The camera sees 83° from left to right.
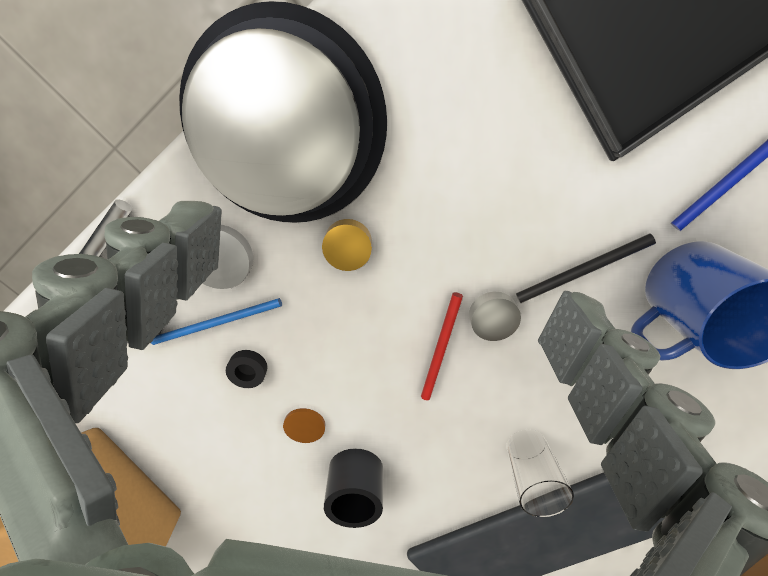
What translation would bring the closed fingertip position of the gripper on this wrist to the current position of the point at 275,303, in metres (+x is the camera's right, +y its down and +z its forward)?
(-0.117, 0.020, 0.309)

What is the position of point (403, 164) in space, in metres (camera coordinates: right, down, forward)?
(0.018, -0.114, 0.403)

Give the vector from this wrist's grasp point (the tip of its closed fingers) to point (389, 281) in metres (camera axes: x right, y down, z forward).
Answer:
(0.003, -0.003, 0.307)

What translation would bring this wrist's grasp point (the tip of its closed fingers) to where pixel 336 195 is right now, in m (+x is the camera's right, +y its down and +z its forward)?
(-0.045, -0.080, 0.245)

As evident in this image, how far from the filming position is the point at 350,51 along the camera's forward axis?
0.353 m

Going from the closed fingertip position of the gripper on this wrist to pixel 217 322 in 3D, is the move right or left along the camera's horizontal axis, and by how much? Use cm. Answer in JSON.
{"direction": "left", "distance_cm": 18.2}

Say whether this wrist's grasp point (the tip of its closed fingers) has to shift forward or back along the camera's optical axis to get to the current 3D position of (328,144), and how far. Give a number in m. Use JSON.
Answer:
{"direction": "forward", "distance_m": 0.190}

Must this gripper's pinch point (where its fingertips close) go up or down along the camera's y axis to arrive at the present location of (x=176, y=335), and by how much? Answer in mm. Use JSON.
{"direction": "down", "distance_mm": 55}

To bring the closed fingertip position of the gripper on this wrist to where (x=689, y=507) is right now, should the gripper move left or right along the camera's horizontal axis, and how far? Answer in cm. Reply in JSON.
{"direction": "right", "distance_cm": 6.1}

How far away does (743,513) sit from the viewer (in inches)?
3.15

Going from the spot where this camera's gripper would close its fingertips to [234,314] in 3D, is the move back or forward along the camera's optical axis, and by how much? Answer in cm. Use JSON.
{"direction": "forward", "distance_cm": 31.6}

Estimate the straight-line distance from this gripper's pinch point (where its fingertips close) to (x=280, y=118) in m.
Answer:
0.236

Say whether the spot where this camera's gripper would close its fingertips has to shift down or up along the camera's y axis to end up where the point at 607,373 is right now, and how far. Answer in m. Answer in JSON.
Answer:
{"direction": "down", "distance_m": 0.027}

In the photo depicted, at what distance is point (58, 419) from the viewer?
0.207 feet

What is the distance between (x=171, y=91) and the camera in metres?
1.089

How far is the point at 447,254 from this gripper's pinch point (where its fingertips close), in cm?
30.2

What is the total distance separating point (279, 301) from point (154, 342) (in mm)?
151

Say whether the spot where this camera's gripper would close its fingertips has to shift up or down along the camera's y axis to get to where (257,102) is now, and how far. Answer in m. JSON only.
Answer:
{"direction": "up", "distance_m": 0.136}
